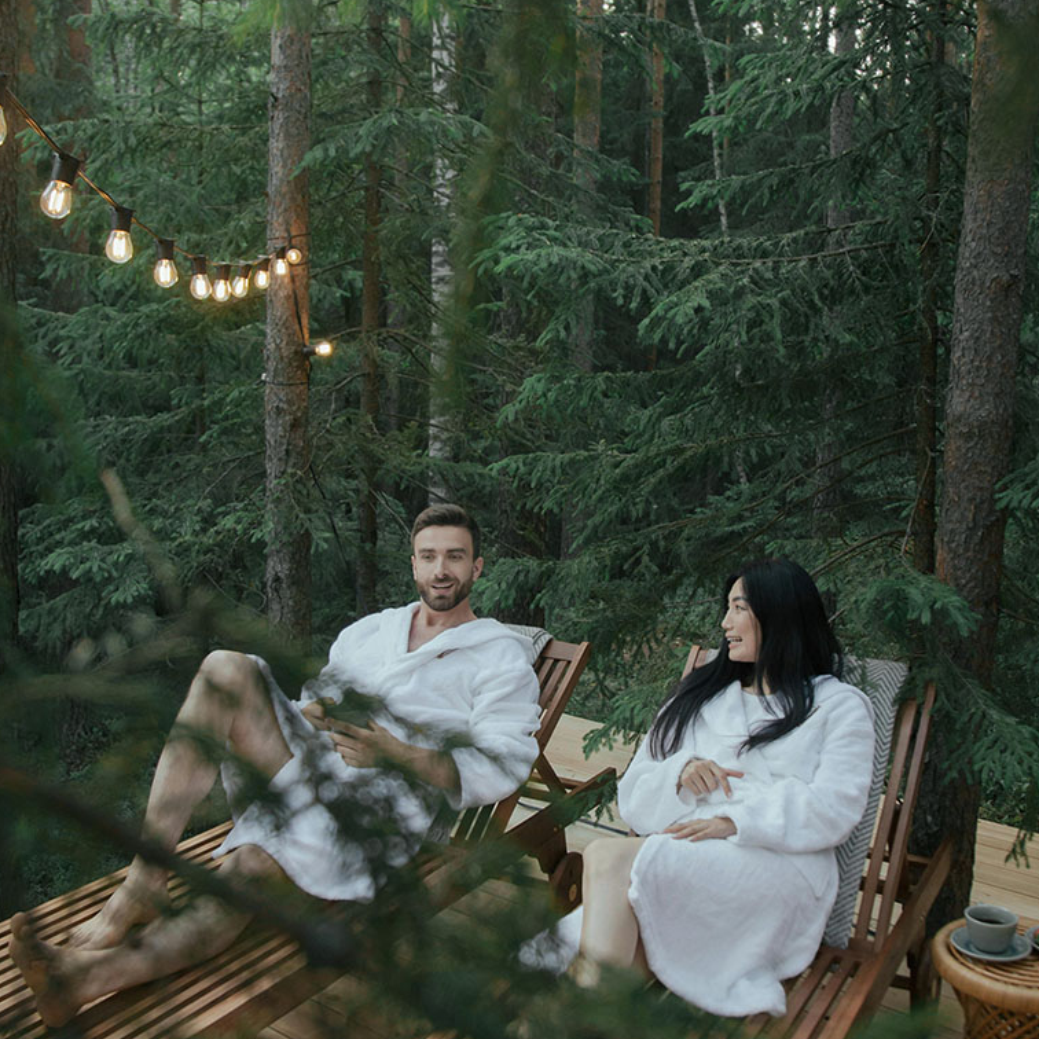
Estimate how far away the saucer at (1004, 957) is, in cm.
285.2
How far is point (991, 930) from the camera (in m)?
2.838
